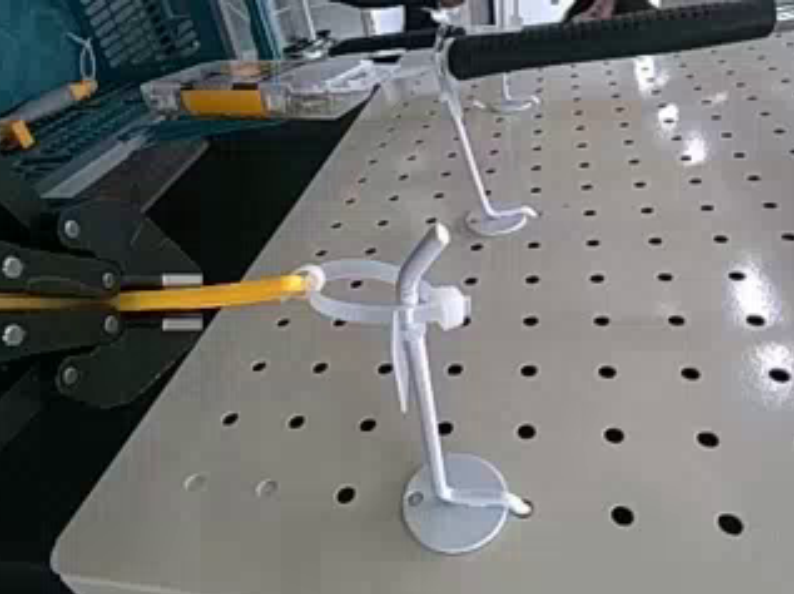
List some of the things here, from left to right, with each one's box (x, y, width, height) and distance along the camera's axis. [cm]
1. white zip tie: [65, 33, 33, 47]; 51.7 cm
2. clear plastic case: [140, 58, 256, 62]; 24.8 cm
3. white metal hook: [308, 226, 223, 328]; 16.6 cm
4. white metal hook: [433, 28, 106, 208]; 29.6 cm
5. black handled tool: [448, 0, 328, 80]; 22.1 cm

